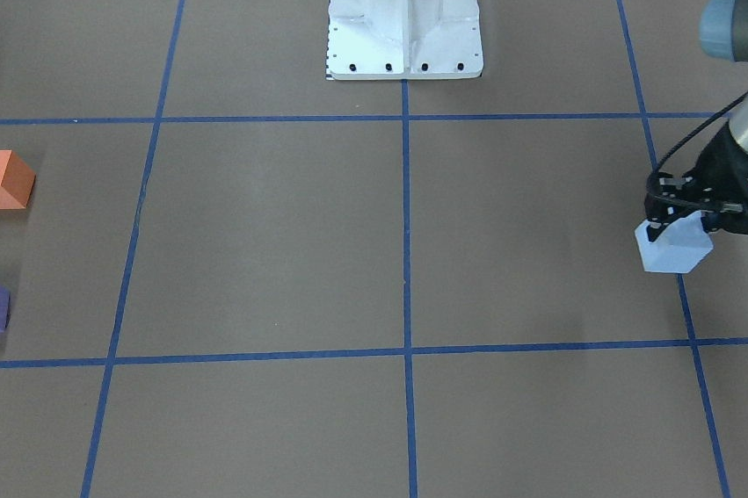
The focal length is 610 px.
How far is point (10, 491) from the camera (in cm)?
74.2
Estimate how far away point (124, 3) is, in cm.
107.1
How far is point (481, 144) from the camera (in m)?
0.979
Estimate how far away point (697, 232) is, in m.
0.729
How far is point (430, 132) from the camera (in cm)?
98.4
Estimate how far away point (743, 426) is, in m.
0.812
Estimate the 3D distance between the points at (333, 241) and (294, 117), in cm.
24.1
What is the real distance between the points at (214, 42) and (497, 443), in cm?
80.9
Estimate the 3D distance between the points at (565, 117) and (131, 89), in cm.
71.4
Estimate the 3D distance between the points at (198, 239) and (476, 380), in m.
0.451
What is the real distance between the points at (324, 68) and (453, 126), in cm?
24.3
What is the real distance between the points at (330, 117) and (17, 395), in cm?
58.6
